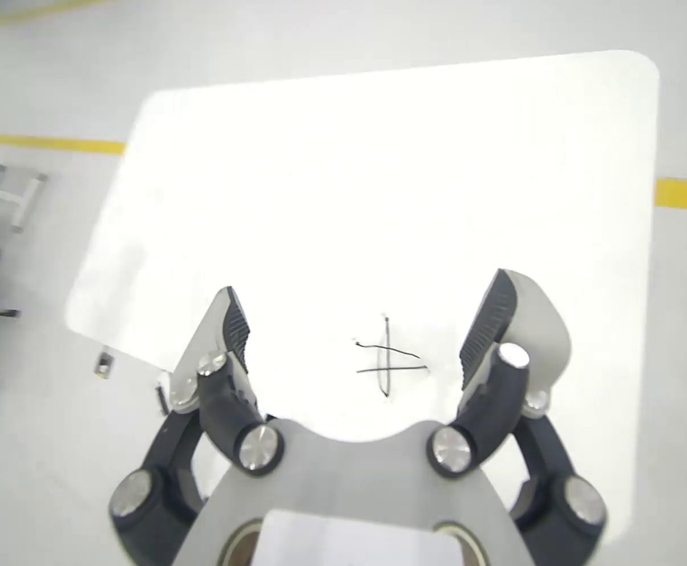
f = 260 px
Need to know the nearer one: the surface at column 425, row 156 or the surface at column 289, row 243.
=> The surface at column 425, row 156.
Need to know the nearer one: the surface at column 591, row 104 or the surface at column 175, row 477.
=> The surface at column 175, row 477.
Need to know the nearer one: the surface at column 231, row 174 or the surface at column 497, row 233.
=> The surface at column 497, row 233.
